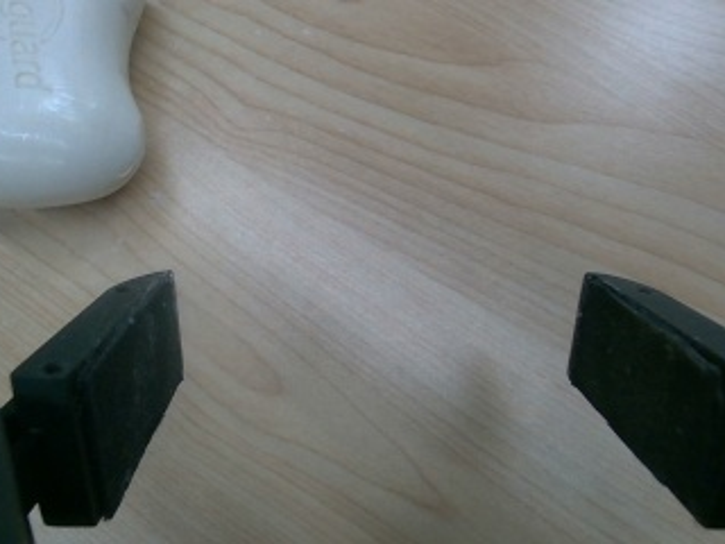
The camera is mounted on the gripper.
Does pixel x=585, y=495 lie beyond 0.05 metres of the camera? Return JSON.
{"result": true}

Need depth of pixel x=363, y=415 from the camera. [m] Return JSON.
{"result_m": 0.124}

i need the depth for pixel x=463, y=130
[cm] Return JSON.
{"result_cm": 15.5}

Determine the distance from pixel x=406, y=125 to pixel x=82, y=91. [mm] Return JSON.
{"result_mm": 91}

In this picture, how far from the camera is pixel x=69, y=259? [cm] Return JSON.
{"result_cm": 13.4}

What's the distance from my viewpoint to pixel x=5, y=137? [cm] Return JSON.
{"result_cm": 11.5}

